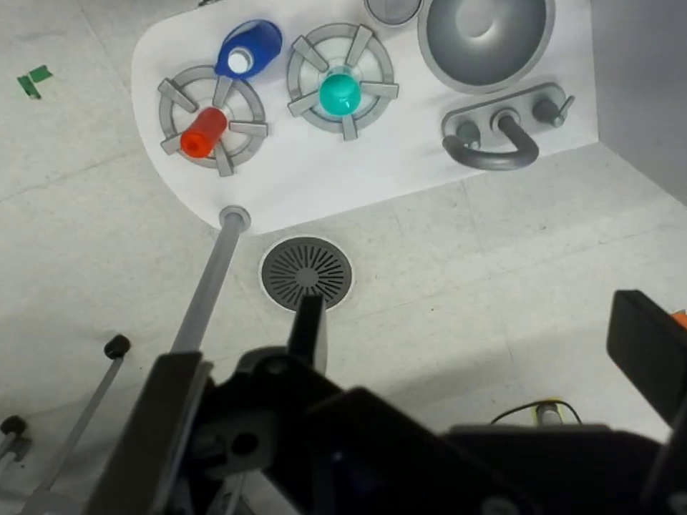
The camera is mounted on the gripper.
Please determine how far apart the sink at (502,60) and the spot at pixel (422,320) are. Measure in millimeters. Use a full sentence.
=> The 3D distance between the sink at (502,60) and the spot at pixel (422,320) comes to 831 mm.
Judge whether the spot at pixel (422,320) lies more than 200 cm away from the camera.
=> no
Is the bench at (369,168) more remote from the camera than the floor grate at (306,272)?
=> no
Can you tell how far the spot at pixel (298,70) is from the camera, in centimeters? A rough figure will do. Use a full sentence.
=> Along the camera's viewing axis, the spot at pixel (298,70) is 64 cm out.
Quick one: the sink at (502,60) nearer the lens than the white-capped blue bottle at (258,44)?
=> no
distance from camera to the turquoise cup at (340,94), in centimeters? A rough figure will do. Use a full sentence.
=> The estimated depth of the turquoise cup at (340,94) from the camera is 57 cm.
